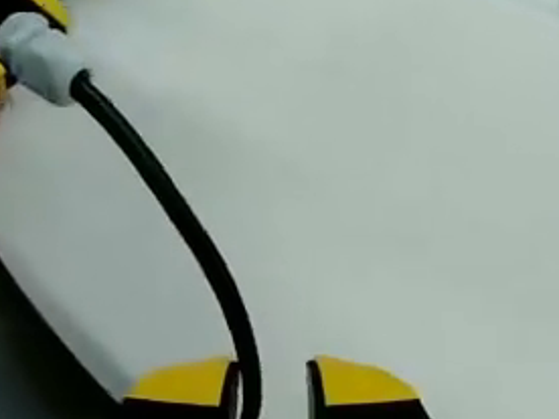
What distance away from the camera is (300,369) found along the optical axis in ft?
0.745

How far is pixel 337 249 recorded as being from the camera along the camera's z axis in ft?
0.877

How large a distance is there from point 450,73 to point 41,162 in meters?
0.374

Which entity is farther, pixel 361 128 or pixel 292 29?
pixel 292 29

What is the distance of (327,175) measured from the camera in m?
0.300

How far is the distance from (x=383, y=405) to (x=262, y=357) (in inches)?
6.20

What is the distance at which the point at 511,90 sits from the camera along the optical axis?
1.089 feet

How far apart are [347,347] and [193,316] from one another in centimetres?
9.2

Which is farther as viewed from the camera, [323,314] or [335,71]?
[335,71]

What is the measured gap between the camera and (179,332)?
244 millimetres

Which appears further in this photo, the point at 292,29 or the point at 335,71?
the point at 292,29

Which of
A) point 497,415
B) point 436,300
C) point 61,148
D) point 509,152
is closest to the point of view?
point 497,415

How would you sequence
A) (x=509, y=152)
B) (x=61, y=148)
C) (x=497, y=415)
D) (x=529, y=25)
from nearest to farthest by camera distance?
(x=497, y=415) < (x=509, y=152) < (x=61, y=148) < (x=529, y=25)

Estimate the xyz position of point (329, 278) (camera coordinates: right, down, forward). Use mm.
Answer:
(30, 42, 257)

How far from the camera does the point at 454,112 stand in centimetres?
32.4

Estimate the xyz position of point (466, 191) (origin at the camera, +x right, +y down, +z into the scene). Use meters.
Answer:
(0.132, -0.010, 0.281)

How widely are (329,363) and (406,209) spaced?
0.622ft

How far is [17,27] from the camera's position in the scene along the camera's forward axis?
0.097 m

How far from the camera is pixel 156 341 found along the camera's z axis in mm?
242

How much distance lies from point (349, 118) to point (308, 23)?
147mm

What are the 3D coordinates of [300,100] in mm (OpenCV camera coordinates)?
(18, -90, 346)

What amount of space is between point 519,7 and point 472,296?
14.77 inches

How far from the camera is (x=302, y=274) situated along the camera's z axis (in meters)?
0.260
